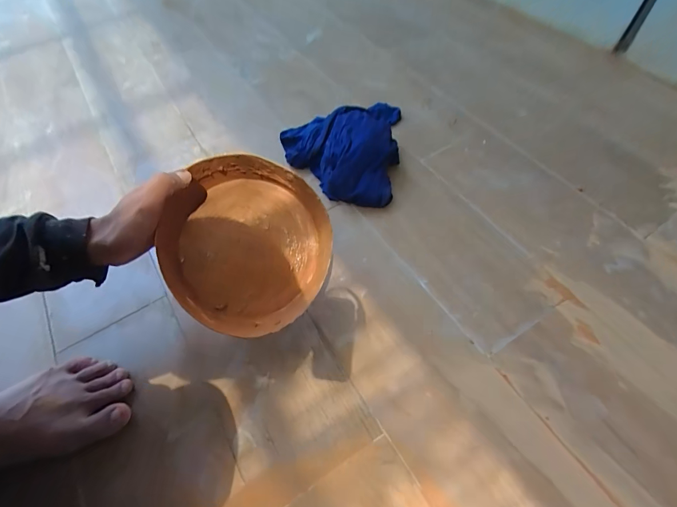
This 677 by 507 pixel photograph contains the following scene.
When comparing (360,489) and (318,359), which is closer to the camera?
(360,489)

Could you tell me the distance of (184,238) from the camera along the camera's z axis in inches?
15.72

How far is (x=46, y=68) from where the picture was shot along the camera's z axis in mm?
870

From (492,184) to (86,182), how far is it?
0.690 metres

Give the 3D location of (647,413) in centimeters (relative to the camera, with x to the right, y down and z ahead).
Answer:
(33.8, 17.5, 39.2)

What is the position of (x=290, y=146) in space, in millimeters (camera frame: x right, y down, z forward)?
(-86, -190, 635)

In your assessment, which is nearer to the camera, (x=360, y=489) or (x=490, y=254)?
(x=360, y=489)

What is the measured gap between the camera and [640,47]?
2.368 ft

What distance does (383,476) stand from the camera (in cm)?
37.2

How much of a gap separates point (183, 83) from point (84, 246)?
0.599m

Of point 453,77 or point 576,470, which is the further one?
point 453,77

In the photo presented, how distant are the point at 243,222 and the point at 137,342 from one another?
0.758 ft

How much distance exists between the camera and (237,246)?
1.357ft

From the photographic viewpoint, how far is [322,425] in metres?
0.402

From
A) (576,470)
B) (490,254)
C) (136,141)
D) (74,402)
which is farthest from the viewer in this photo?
(136,141)

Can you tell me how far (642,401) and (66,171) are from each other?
92.1cm

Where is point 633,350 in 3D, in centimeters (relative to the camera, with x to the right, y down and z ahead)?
(35.5, 11.6, 43.1)

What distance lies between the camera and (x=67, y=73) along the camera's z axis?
844 mm

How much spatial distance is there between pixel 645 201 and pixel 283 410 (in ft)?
1.974

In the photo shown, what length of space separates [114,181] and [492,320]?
643 millimetres

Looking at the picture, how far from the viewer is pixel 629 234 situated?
51.1 cm

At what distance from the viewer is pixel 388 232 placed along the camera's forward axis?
1.755ft

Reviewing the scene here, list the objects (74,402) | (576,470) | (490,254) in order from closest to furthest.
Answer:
1. (576,470)
2. (74,402)
3. (490,254)
